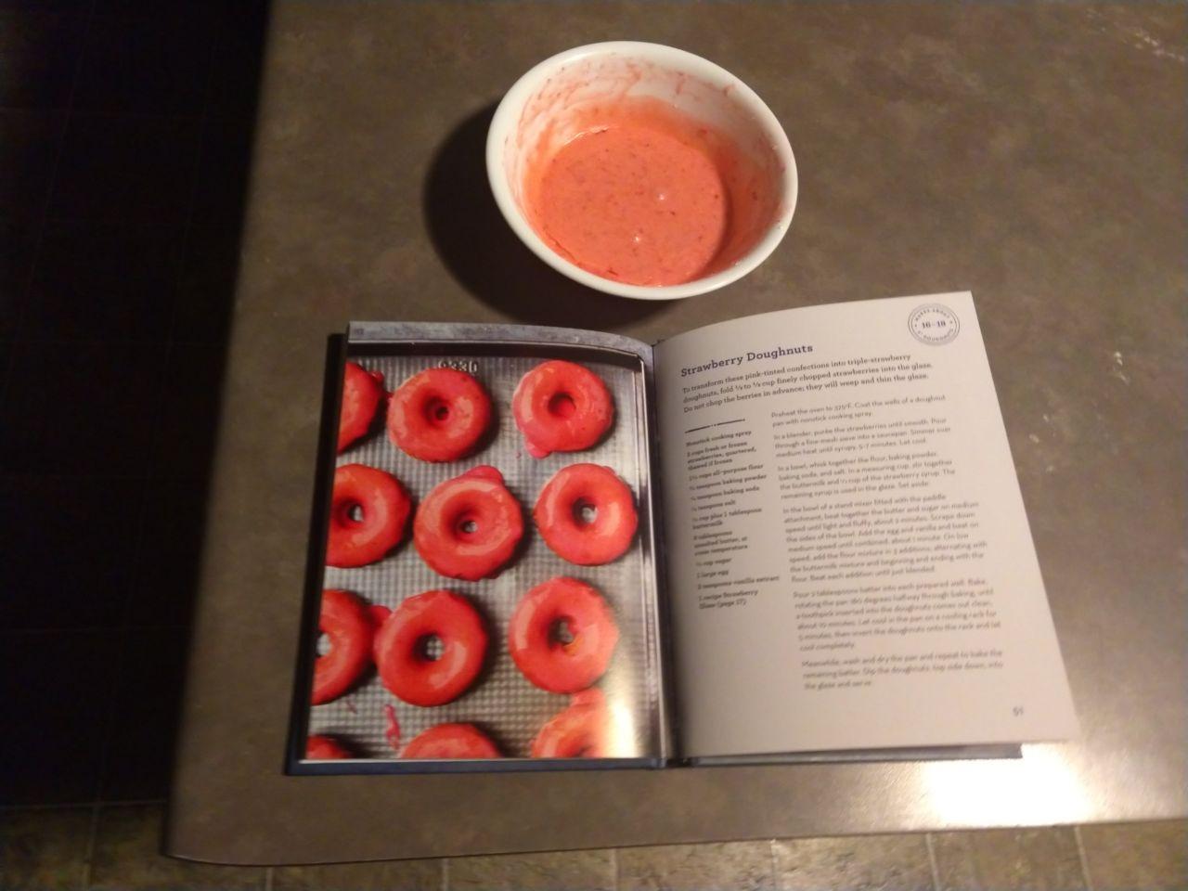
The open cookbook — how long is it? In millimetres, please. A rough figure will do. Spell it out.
Three hundred thirty millimetres
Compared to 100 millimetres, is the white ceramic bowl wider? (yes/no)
Yes
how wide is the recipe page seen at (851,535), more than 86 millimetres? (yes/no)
Yes
